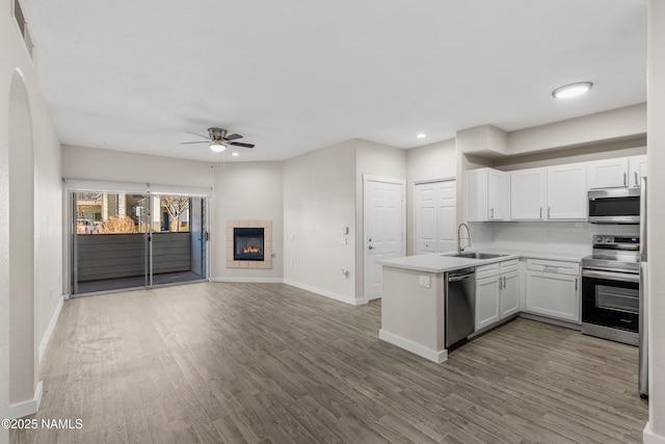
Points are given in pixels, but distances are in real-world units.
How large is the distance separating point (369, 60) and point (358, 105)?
3.45ft

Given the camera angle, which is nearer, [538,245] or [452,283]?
[452,283]

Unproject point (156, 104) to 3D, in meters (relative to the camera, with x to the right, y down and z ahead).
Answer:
(-2.09, -1.39, 3.69)

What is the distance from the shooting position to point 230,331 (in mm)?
3953

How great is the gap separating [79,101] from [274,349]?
11.9 ft

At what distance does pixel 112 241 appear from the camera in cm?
700

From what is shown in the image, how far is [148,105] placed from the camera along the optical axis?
372 centimetres

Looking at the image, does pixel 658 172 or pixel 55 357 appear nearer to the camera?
pixel 658 172

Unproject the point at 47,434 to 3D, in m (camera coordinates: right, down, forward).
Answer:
(-1.90, 1.42, 2.07)

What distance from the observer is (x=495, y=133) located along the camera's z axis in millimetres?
4555

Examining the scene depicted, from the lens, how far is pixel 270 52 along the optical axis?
8.45 ft

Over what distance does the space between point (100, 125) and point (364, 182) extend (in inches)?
159

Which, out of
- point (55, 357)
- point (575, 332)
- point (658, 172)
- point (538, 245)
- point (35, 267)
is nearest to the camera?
point (658, 172)

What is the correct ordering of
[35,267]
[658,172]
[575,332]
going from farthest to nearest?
[575,332]
[35,267]
[658,172]

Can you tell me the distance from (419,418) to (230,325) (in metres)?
2.77

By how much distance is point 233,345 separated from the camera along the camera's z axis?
3.50 m

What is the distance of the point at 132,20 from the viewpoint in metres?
2.16

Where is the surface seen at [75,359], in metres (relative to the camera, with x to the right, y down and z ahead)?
(-2.63, 1.40, 3.18)

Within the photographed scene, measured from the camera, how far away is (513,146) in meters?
4.75

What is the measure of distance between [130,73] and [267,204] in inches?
172

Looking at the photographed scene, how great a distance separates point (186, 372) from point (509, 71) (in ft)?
13.6

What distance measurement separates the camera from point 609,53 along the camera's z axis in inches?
103

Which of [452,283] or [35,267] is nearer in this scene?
[35,267]
